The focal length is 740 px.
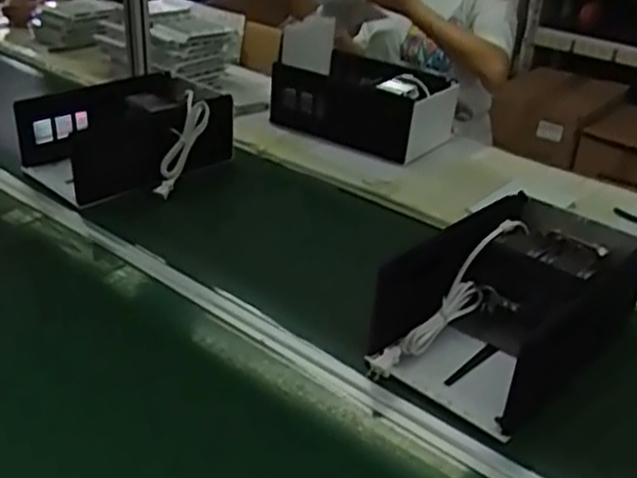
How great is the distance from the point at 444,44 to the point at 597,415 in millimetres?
954

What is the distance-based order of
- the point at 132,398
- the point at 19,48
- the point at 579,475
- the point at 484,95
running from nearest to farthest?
the point at 579,475
the point at 132,398
the point at 484,95
the point at 19,48

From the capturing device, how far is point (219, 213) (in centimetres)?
141.1

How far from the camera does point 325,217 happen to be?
151.5cm

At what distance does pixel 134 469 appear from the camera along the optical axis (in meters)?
1.230

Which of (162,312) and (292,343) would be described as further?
(162,312)

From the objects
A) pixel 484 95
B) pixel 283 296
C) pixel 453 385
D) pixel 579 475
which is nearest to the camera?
pixel 453 385

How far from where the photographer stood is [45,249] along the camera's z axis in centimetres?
115.0

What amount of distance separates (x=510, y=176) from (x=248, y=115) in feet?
1.935

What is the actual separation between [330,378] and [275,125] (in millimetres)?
806

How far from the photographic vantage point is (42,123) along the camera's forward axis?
1.350 meters

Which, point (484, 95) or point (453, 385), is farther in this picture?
point (484, 95)

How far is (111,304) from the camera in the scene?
112.3cm

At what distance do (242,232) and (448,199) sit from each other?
1.351 ft

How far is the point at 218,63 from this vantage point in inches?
67.63

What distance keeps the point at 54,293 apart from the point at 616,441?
84.6 centimetres

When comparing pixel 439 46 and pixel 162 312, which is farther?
pixel 439 46

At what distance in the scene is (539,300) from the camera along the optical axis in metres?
0.959

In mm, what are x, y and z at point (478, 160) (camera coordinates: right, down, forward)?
(305, -149, 1414)

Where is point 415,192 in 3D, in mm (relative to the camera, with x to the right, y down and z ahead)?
(174, -83, 1332)

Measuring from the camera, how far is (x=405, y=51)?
5.737 ft

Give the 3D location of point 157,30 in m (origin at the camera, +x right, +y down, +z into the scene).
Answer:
(-0.375, -0.485, 1.718)

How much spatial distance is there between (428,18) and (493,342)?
91.3 cm
